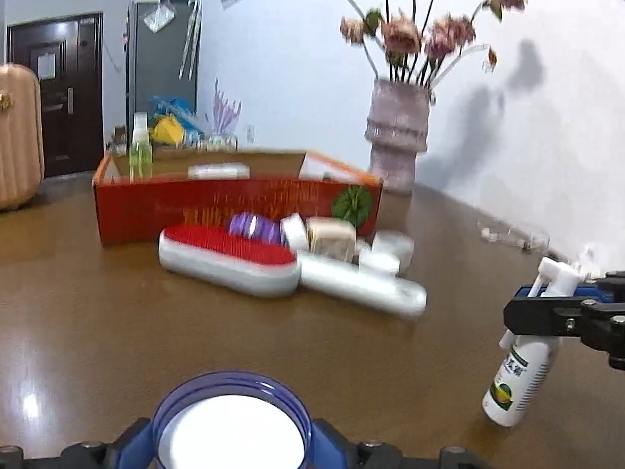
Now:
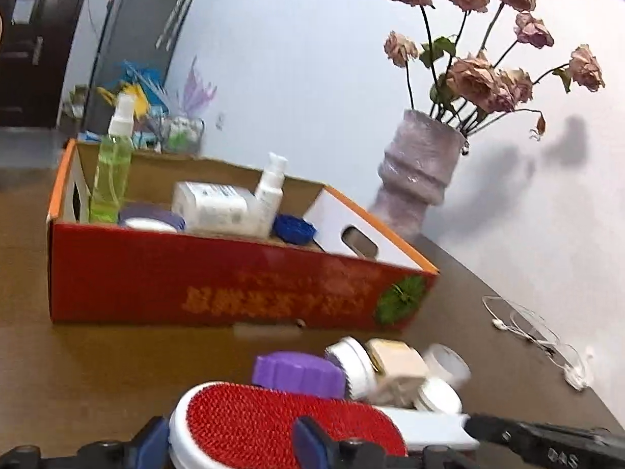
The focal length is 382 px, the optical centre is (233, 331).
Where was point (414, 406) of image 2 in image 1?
[357, 266]
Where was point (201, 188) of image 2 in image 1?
[205, 167]
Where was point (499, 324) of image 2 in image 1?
[487, 235]
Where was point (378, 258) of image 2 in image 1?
hidden
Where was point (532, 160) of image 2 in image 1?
[501, 92]
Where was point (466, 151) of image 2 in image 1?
[434, 99]
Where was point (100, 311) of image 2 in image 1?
[131, 236]
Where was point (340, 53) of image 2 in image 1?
[331, 47]
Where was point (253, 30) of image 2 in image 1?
[258, 44]
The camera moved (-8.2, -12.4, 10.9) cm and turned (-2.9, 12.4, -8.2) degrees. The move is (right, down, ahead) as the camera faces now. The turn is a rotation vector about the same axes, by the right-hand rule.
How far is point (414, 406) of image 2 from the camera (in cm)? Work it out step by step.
Match in image 1: (357, 266)
Lens distortion: too large to triangulate
Estimated depth ≈ 25.6 cm
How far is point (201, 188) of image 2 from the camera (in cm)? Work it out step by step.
Match in image 1: (205, 167)
Lens distortion: too large to triangulate
Estimated depth ≈ 38.7 cm
